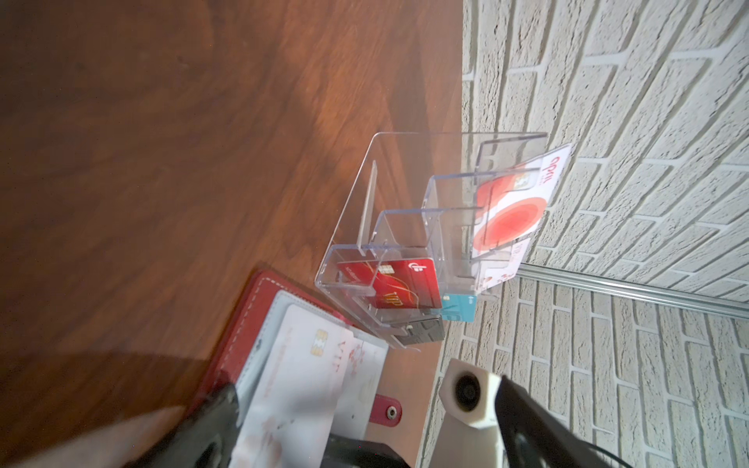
Turn this picture through a full turn: is the red card holder at (244,320) then on the left or right of it? Answer: Left
If this image were split down the middle into two tiles, which tile would hold the part of the red card holder at (244,320), right or left? Answer: Left
